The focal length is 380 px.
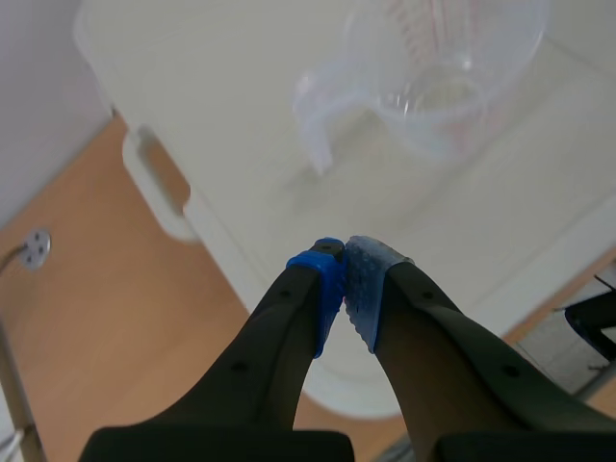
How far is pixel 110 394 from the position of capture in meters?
0.542

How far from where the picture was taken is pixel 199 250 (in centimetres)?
56.6

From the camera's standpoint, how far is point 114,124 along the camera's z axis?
687mm

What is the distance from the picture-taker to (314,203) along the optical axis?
270 millimetres

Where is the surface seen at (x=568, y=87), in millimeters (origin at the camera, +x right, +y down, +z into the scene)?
(160, -95, 233)

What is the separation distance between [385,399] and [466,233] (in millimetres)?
111

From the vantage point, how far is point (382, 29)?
0.290m

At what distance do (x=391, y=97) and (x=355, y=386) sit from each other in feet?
0.652

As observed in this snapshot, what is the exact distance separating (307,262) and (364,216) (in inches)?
5.96

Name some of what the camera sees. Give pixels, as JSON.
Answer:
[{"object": "empty beaker", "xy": [433, 66]}]

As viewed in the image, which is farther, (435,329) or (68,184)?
(68,184)

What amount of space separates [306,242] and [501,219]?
124mm

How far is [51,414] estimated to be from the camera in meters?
0.567

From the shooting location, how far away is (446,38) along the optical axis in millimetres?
270

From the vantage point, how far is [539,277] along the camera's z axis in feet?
0.698

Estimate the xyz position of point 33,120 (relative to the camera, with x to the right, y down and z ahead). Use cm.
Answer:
(-45.9, -19.5, 61.8)

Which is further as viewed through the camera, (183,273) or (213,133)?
(183,273)

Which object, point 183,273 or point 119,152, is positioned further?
point 119,152
